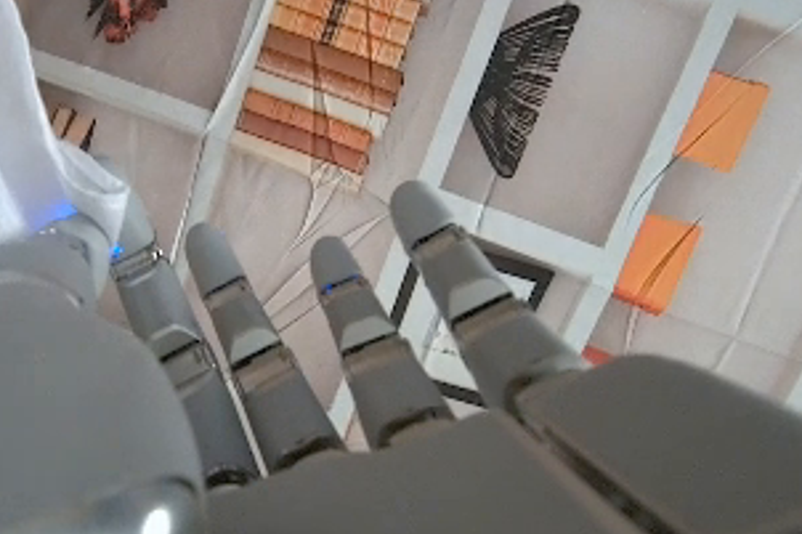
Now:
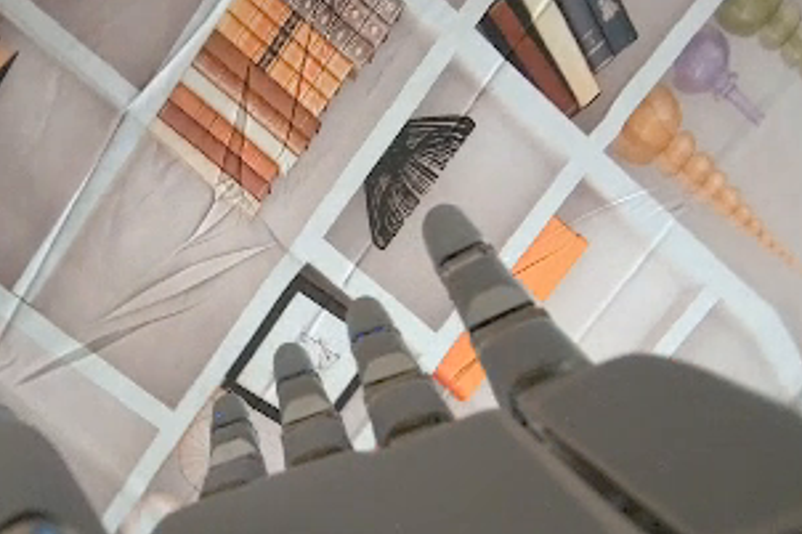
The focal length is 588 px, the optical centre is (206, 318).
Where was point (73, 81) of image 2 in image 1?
[149, 126]
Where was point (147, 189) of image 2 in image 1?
[245, 200]
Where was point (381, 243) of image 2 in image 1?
[506, 171]
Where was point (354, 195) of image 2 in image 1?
[461, 131]
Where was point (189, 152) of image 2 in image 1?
[277, 151]
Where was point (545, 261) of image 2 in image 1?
[718, 125]
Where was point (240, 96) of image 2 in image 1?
[312, 79]
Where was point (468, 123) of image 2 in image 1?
[571, 10]
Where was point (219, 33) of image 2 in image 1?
[274, 27]
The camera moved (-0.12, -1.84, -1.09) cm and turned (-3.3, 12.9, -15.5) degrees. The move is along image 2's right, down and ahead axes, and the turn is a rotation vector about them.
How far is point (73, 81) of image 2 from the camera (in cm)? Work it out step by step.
In image 1: (149, 126)
Lens distortion: small, but non-square pixels can throw off triangulation
Depth ≈ 43.5 cm
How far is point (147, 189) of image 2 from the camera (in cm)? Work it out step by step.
In image 1: (245, 200)
Lens distortion: small, but non-square pixels can throw off triangulation
Depth ≈ 44.8 cm
